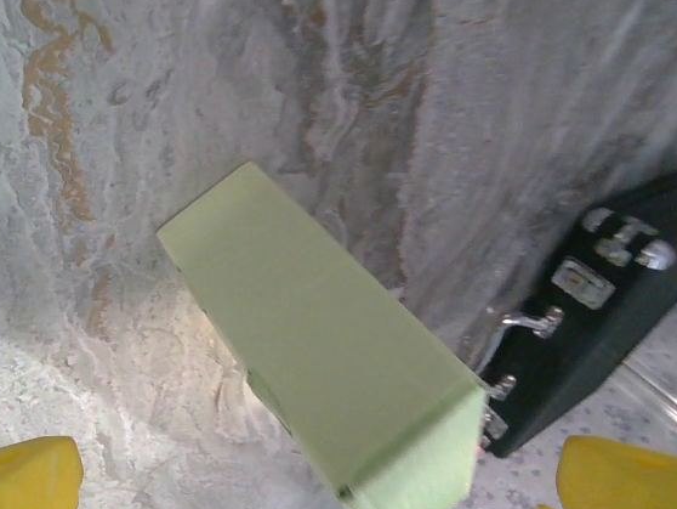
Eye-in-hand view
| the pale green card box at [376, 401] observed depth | 10.6 centimetres. |
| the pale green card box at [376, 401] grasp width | 4.1 centimetres. |
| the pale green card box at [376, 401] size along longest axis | 12.8 centimetres. |
